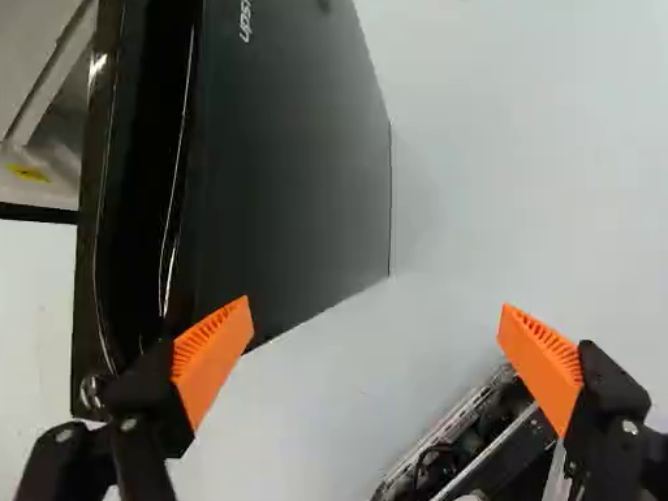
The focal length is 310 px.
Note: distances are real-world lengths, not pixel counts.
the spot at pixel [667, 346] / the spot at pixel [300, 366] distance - 0.98 meters
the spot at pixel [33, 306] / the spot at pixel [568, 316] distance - 1.72 meters
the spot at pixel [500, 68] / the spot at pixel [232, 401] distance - 1.24 meters
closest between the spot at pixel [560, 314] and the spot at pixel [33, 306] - the spot at pixel [560, 314]
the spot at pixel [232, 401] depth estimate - 0.96 meters
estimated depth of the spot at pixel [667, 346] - 0.69 meters
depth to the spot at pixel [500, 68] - 0.83 meters
